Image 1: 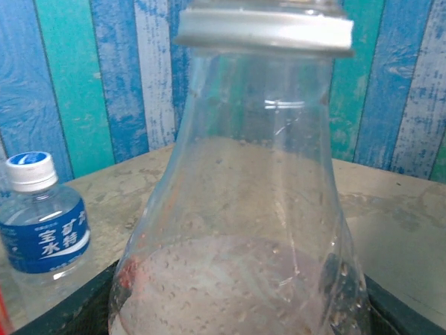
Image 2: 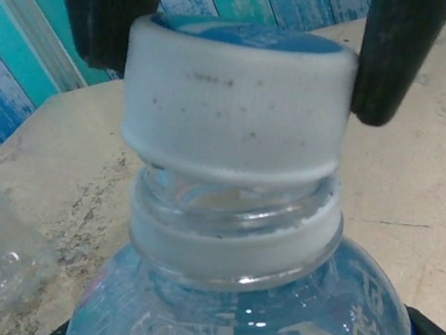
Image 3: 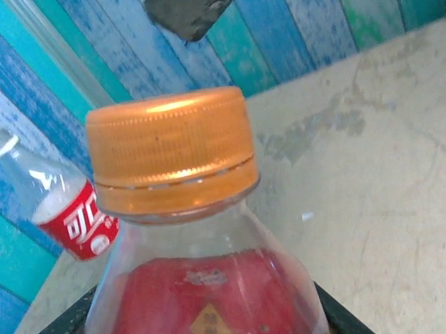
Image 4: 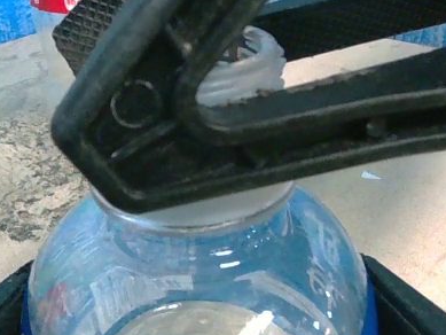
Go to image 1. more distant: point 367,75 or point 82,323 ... point 367,75
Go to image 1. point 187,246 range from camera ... 68 millimetres
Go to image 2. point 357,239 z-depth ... 287 millimetres
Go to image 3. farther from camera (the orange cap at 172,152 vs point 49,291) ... point 49,291
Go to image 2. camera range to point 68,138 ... 608 millimetres
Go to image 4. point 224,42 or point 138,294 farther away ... point 138,294
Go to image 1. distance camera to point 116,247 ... 373 millimetres
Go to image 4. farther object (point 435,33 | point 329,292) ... point 435,33
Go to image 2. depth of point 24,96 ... 760 millimetres
